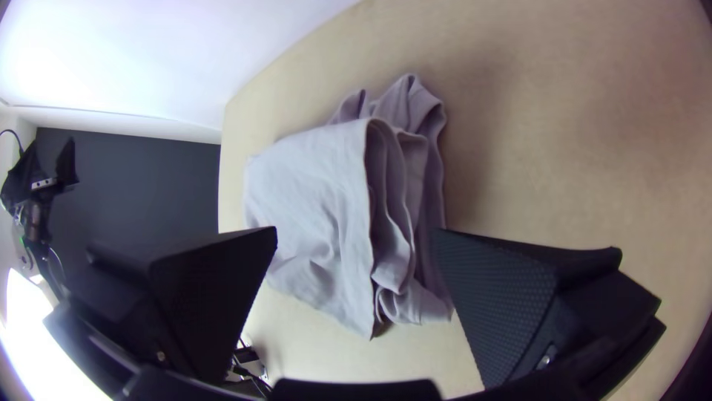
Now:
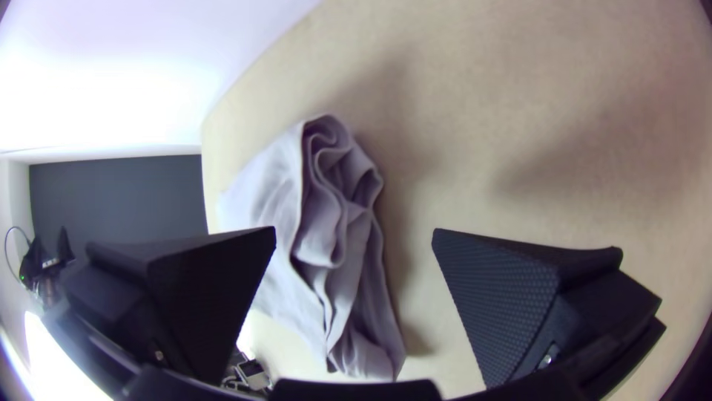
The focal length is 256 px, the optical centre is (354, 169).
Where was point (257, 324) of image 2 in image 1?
[264, 306]
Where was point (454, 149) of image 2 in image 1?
[508, 88]
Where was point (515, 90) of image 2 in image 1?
[551, 47]
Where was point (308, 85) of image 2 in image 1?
[372, 49]
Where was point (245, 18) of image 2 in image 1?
out of view
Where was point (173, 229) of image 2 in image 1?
[177, 214]
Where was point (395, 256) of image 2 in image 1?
[455, 187]
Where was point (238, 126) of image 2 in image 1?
[280, 95]
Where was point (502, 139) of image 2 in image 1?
[544, 79]
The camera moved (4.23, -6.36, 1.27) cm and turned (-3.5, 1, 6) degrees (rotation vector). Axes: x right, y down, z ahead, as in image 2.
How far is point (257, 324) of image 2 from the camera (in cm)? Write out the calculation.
In image 1: (264, 306)
Lens distortion: too large to triangulate
Depth by eye ≈ 40.7 cm
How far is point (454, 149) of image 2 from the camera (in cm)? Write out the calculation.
In image 1: (508, 88)
Lens distortion: too large to triangulate
Depth by eye ≈ 13.0 cm
